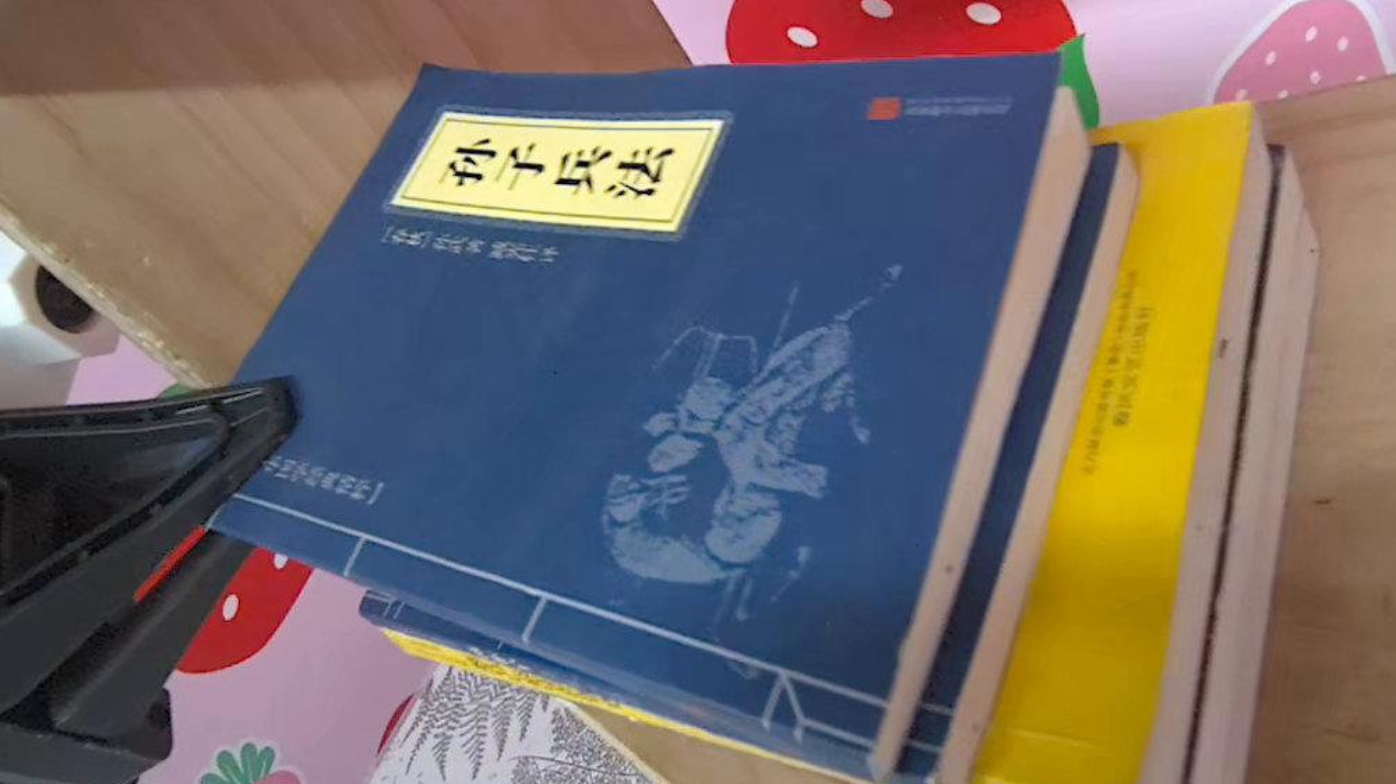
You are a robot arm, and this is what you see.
Which way would a fan aimed from the yellow book at pixel <1132, 540> at the navy book at pixel <649, 336> push the air, right or left as seen by the camera?
left
Turning the picture a quarter turn counterclockwise, is the navy book at pixel <649, 336> then below or above the yellow book at pixel <1132, 540>?
below
